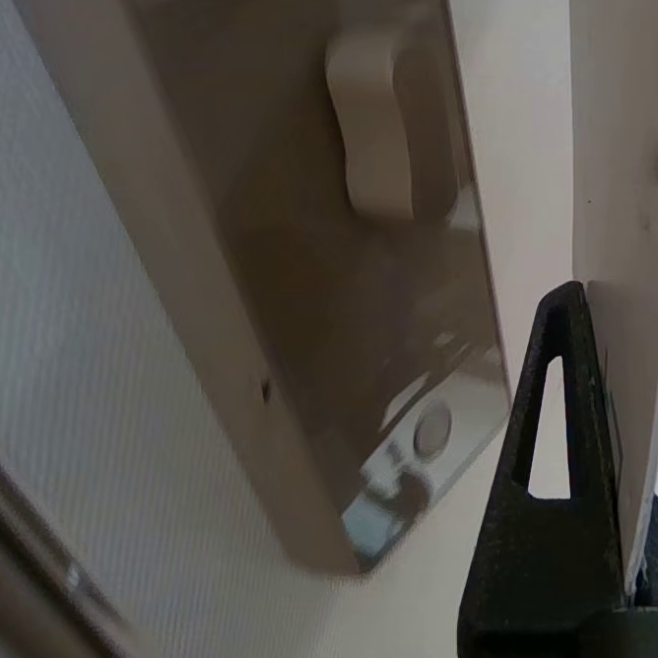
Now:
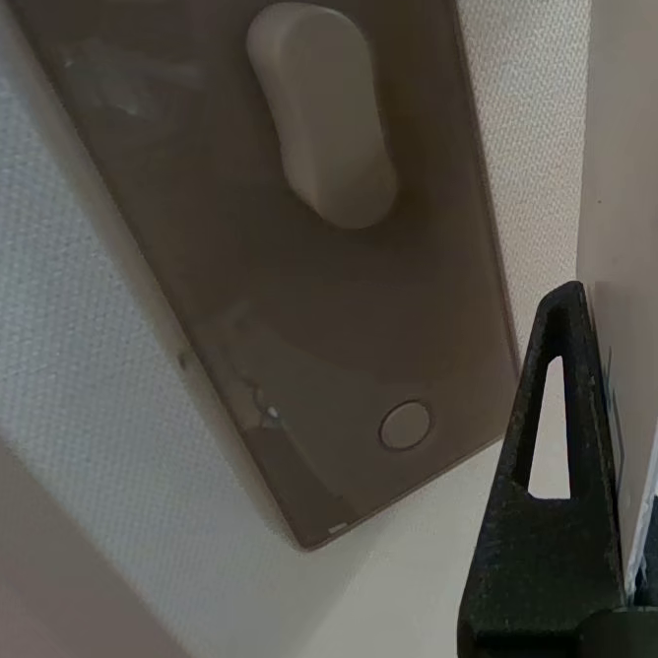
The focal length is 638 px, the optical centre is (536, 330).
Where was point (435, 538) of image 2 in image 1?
[390, 568]
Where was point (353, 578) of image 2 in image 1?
[318, 633]
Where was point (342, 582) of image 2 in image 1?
[308, 640]
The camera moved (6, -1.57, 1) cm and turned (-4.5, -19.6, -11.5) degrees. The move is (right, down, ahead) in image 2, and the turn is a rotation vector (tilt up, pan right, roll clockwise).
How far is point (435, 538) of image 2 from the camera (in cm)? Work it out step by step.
Same point in image 1: (390, 568)
Lens distortion: small
With the camera's turn undone = (390, 568) rotated by (4.5, 19.6, 11.5) degrees = (573, 496)
Parallax in x = 573 - 435 = 138 px
Pixels from centre = 573 - 536 = 37 px
Depth = (focal length * move right - pixels from centre * move ahead) / parallax = (638 * 6 - 37 * 1) / 138 = (3828 - 37) / 138 = 3791 / 138 = 27.5 cm
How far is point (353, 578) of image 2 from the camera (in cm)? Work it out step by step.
Same point in image 1: (318, 633)
Lens distortion: small
With the camera's turn undone = (318, 633) rotated by (4.5, 19.6, 11.5) degrees = (501, 533)
Parallax in x = 501 - 353 = 148 px
Pixels from centre = 501 - 536 = -35 px
Depth = (focal length * move right - pixels from centre * move ahead) / parallax = (638 * 6 - (-35) * 1) / 148 = (3828 - (-35)) / 148 = 3863 / 148 = 26.1 cm
